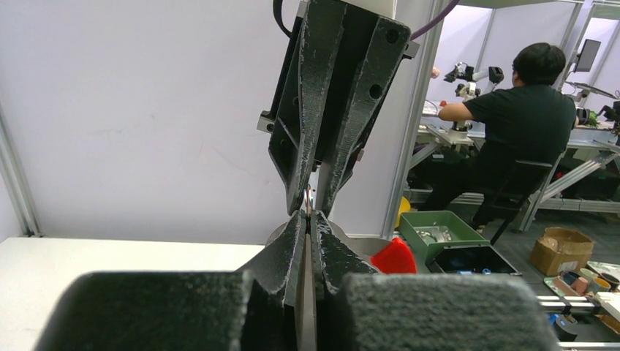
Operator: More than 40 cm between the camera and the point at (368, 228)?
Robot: Yes
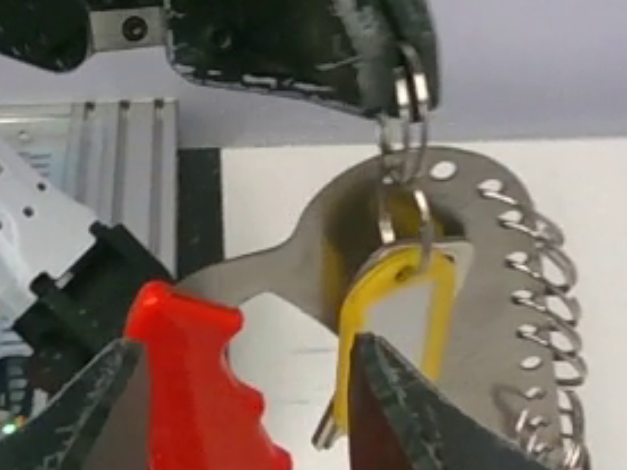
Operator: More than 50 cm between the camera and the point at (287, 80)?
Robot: No
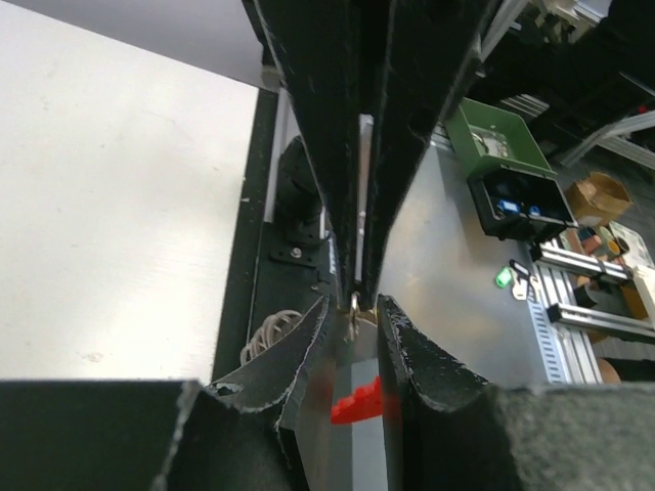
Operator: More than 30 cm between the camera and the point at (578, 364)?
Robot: Yes
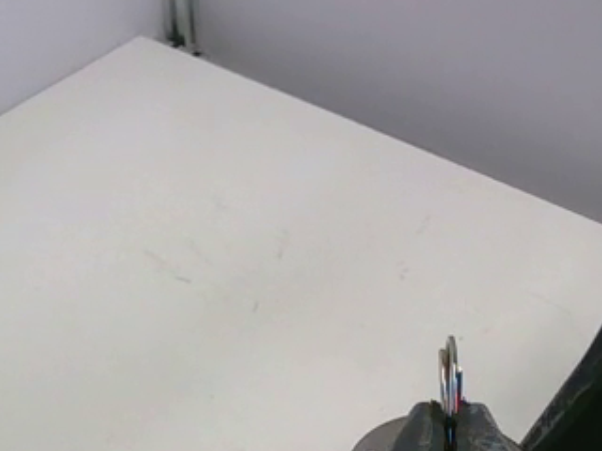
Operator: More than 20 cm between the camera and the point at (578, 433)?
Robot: No
